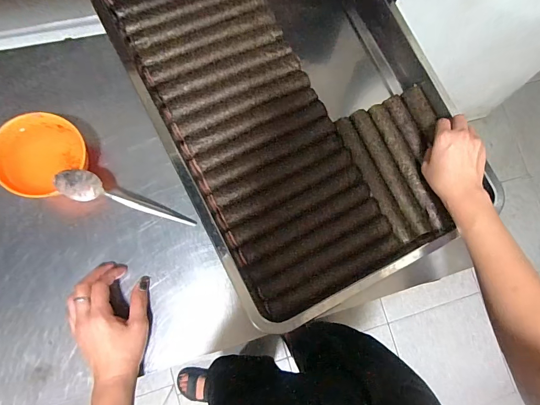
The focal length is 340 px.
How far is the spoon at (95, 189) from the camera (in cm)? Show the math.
Edges: (56, 190), (194, 220)
Actual size across the line of sight ≈ 18.3 cm
Apparent size = sqrt((194 - 56)^2 + (220 - 190)^2) = 141 px
Distance from the camera = focal length * actual size / apparent size = 340 * 18.3 / 141 = 44.1 cm
